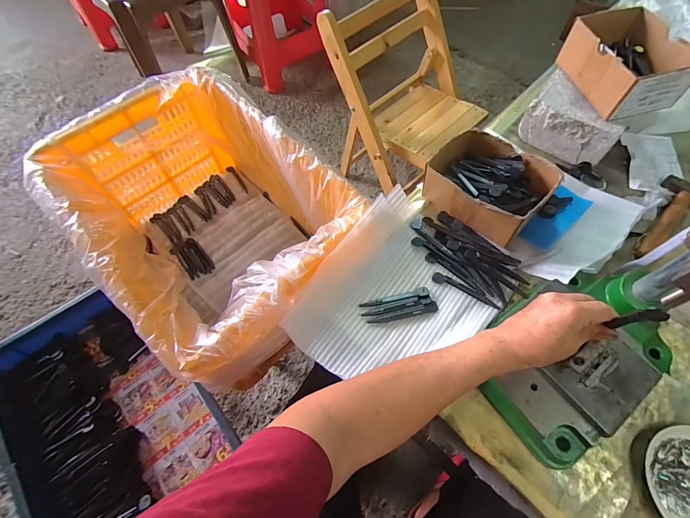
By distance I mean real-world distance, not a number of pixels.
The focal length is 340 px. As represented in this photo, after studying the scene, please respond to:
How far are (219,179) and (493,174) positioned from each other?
620mm

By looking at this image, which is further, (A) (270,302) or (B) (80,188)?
(B) (80,188)

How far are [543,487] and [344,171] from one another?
104.7 cm

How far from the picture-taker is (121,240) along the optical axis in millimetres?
544

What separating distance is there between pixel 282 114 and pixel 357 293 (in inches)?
46.57

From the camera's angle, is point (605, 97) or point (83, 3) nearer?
point (605, 97)

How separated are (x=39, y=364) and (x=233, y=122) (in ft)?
1.875

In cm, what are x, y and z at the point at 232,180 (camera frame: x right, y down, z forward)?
(-27.1, -18.9, 83.8)

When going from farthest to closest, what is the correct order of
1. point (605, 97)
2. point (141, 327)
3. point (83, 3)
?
point (83, 3) > point (605, 97) > point (141, 327)

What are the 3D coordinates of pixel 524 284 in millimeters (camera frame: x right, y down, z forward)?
(256, 36, 482)

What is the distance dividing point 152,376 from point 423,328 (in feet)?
1.737

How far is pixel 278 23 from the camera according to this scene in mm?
1618

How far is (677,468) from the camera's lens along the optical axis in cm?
36.5

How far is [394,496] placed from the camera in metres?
0.809

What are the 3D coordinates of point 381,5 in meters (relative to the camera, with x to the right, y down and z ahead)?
(0.099, -0.670, 0.916)

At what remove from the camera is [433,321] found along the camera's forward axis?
0.455 metres

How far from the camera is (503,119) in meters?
0.675

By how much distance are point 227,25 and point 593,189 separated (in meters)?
1.451

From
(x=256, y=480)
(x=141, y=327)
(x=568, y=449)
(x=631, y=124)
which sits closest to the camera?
(x=256, y=480)

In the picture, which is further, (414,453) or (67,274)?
(67,274)

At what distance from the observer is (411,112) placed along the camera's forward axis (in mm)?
1044

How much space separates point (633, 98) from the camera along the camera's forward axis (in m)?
0.492

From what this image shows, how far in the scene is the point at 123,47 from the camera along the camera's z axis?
1.679 meters
